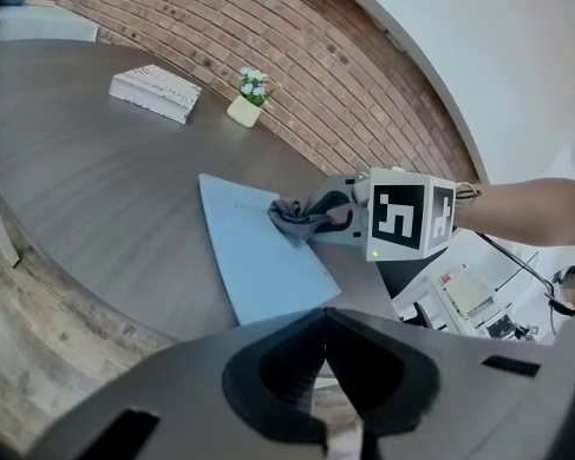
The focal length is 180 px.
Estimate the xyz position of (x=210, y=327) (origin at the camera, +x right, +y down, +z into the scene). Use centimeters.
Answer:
(-6.5, 7.9, 13.5)

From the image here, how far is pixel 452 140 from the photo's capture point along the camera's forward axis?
63.8 centimetres

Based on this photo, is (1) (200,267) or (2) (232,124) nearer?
(1) (200,267)

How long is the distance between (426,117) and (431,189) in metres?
0.92

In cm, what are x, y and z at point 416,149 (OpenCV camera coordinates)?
(64.6, -42.1, 71.1)

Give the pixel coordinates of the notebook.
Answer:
(253,256)

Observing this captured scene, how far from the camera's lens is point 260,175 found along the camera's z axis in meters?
0.38

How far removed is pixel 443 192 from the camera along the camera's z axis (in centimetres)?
11.2

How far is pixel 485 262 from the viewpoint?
2.584 ft

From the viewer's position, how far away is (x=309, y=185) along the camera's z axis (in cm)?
55.3

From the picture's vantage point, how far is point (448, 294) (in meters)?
0.88

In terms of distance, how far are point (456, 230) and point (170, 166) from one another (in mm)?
1236

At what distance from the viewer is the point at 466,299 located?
0.77 m

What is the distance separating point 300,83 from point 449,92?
0.64m

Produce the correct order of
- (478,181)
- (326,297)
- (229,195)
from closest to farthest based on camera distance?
(326,297) < (229,195) < (478,181)

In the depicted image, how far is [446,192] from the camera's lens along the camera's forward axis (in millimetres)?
115

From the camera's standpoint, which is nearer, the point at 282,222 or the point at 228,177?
the point at 282,222

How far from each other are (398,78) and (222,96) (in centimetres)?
78.2
